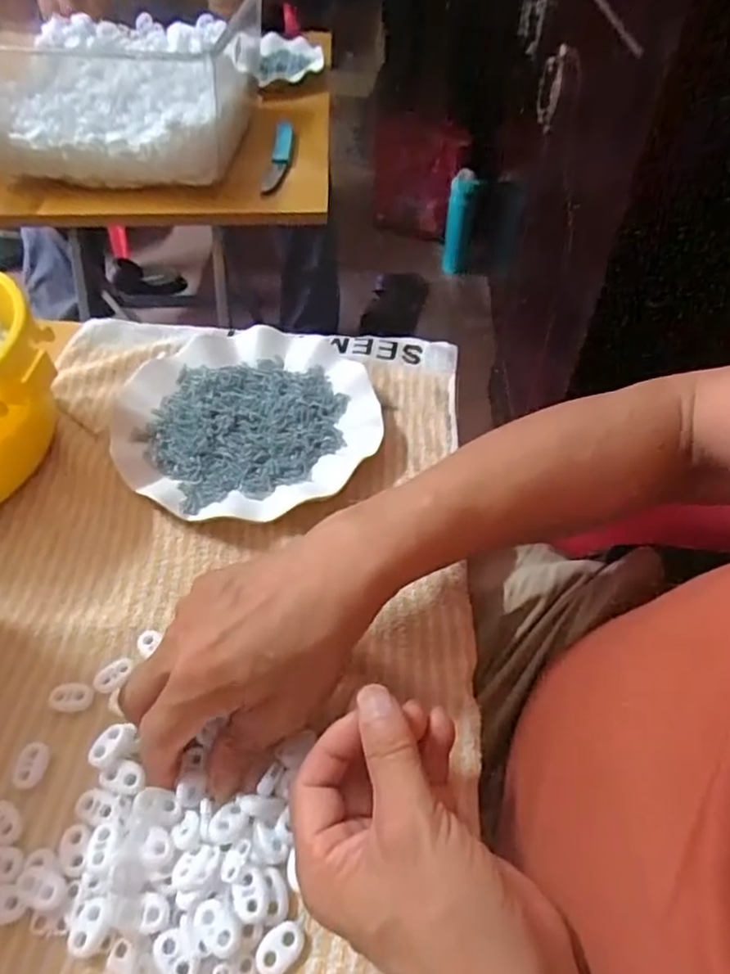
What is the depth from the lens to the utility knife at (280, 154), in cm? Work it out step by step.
Edge pixels: (288, 121), (269, 194)
Physical span across the view ≈ 9.1 cm
Span in pixels = sqrt((288 - 269)^2 + (194 - 121)^2) = 75 px
Focal length ≈ 640 px
Depth = focal length * physical span / span in pixels = 640 * 9.1 / 75 = 77.7 cm
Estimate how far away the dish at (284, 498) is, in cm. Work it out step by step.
Edge pixels: (109, 428), (384, 428)
Physical span across the view ≈ 19.8 cm
Span in pixels = 384 - 109 = 275 px
Depth = focal length * physical span / span in pixels = 640 * 19.8 / 275 = 46.1 cm
